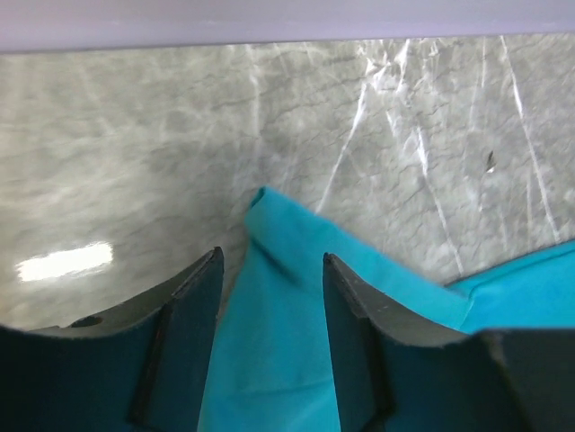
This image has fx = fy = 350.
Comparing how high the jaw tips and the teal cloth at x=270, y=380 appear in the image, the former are higher.
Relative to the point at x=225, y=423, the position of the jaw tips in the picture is higher.
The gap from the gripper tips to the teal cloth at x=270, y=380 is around 8 cm.
